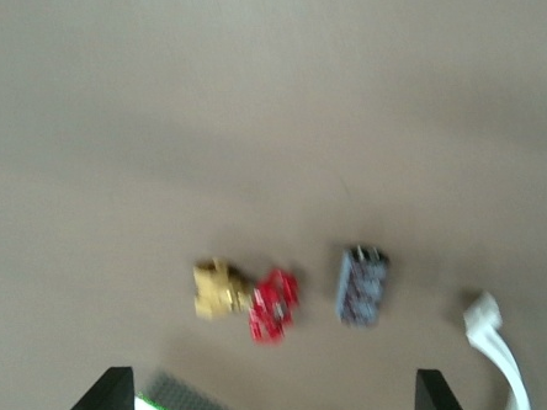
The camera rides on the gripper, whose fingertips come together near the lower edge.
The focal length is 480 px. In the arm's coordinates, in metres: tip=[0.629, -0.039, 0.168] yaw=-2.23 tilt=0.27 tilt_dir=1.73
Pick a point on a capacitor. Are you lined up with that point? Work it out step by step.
Capacitor: at (365, 264)
Going straight down, the gripper lands at: (336, 234)
Error right in the picture ≈ 0.022 m
Error up in the picture ≈ -0.011 m
Picture right, in the arm's axes = (cos(yaw), sin(yaw)) = (cos(-2.23), sin(-2.23)) = (-0.612, -0.790)
Picture up, in the arm's axes = (-sin(yaw), cos(yaw)) = (0.790, -0.612)
Move = error right · picture right + error up · picture up = 0.022 · (-0.612, -0.790) + (-0.011) · (0.790, -0.612) = (-0.022, -0.011) m
Target = tip + move = (0.629, -0.039) + (-0.022, -0.011) = (0.607, -0.050) m
Length of the move = √((-0.022)² + (-0.011)²) = 0.025 m
Lined up (within 0.02 m)? 0.025 ≥ 0.02, so no
